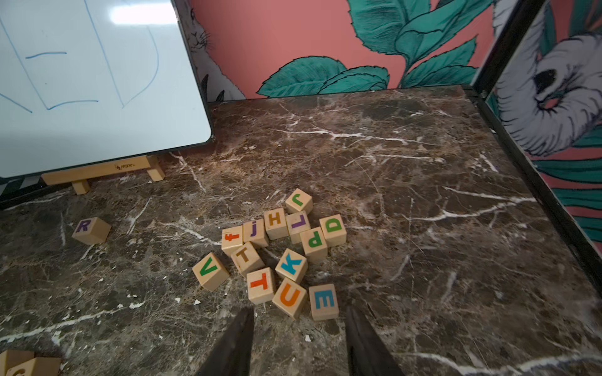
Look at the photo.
Operator: In a 1x2 grid whose cells are indexed by increasing x, which cell contains the whiteboard located at column 101, row 94, column 1 or column 0?
Robot: Column 0.
Operator: When listing objects in order starting from the image's left edge, does the light-wood letter block located at column 210, row 272 come after or before the gripper?
Robot: Before.
Operator: Scanning sideways across the image, starting from which edge, right or left, would the whiteboard located at column 101, row 94 turn up sooner?
Robot: Left.
